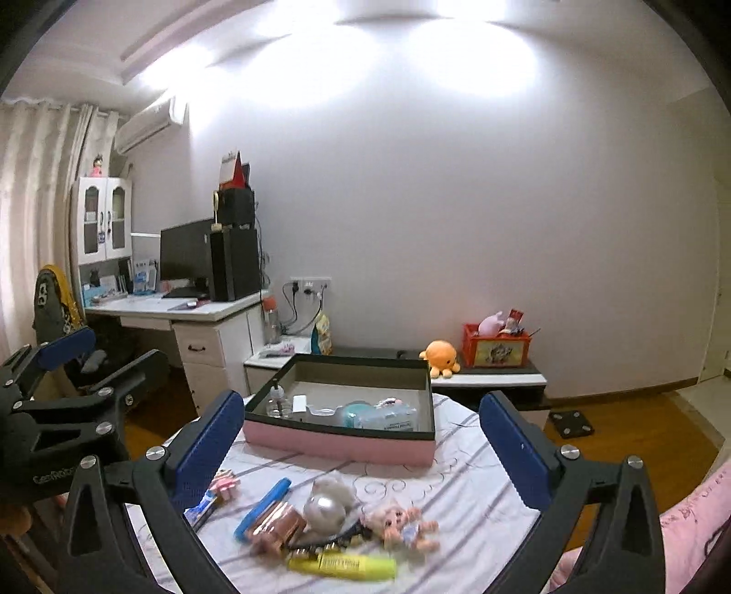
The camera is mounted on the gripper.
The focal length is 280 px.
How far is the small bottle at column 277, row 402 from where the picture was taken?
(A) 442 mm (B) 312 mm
A
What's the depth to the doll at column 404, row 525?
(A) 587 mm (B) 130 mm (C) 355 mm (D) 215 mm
D
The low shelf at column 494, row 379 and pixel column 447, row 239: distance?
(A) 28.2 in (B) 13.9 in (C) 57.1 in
A
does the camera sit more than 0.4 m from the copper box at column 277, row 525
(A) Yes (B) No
B
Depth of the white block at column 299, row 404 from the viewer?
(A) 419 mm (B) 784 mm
A
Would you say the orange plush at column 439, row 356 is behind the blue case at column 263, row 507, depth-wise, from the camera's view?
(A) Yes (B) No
A
